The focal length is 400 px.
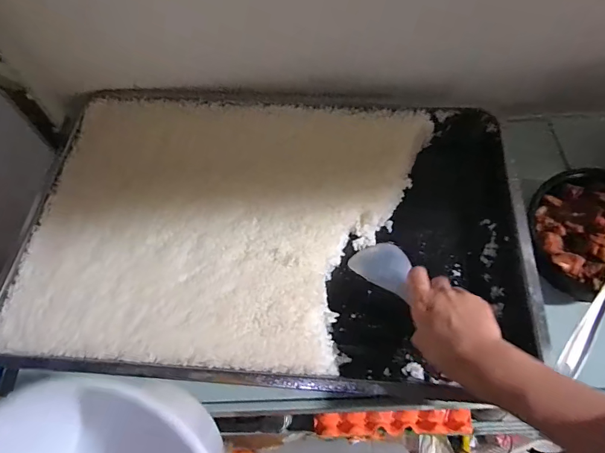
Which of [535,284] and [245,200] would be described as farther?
[245,200]

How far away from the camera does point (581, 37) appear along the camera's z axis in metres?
0.56

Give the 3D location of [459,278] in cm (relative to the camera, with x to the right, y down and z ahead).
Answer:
(19.0, 6.4, 46.8)

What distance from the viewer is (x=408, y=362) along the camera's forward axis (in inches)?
16.55

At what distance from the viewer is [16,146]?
1086 mm

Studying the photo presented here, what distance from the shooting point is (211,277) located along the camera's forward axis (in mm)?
442

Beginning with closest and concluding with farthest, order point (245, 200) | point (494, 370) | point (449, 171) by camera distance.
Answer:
point (494, 370) → point (245, 200) → point (449, 171)

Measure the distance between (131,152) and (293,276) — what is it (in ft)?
0.94

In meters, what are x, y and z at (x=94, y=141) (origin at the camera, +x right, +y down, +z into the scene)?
(-0.280, -0.113, 0.550)

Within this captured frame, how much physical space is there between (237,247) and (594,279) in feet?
1.31

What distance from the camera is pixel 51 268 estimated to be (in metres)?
0.47

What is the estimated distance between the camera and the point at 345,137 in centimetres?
54.2

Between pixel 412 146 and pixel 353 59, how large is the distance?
20.2 cm

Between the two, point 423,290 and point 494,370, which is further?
point 423,290

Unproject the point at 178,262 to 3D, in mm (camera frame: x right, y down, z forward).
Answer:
(-141, 42, 455)

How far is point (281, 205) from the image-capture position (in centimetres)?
49.0

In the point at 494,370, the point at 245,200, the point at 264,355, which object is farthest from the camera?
the point at 245,200

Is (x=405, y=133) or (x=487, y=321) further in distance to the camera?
(x=405, y=133)

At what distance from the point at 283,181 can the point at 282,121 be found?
3.80 inches

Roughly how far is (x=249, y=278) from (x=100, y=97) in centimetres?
36.0

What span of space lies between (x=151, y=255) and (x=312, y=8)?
435mm

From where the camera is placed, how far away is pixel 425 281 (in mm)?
389

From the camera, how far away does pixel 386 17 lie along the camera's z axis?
617 mm
